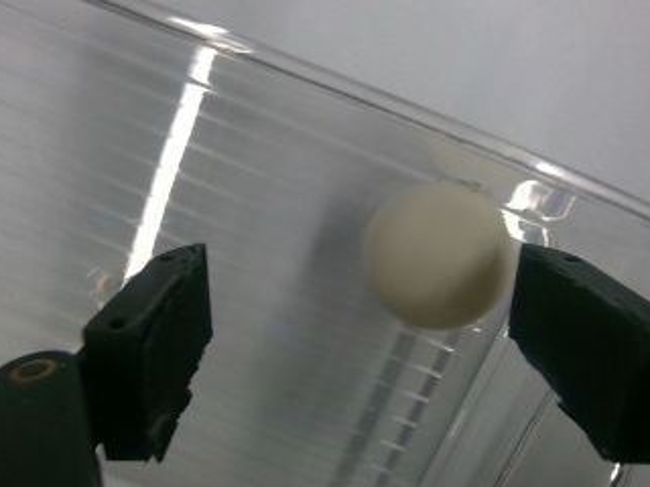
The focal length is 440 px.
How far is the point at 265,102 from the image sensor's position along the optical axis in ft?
0.464

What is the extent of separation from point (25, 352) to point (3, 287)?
0.085ft

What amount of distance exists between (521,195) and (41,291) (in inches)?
6.74

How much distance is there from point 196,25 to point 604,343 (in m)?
0.139

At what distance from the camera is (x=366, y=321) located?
155 millimetres

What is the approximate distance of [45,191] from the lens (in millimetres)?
151

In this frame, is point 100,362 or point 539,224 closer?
point 100,362

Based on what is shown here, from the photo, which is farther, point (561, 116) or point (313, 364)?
point (313, 364)

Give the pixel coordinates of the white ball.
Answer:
[439,252]

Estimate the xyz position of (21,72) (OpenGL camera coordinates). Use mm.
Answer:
(-100, 57, -143)

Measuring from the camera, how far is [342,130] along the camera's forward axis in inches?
5.59

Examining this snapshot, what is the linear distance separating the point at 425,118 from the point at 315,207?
0.045 metres

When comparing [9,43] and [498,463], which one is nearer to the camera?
[9,43]

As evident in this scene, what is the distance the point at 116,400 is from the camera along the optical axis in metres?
0.067

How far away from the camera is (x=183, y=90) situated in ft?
0.465

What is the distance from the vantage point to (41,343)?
0.533 feet

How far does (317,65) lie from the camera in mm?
139

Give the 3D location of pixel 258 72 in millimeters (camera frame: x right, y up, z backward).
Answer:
(-21, 55, -140)
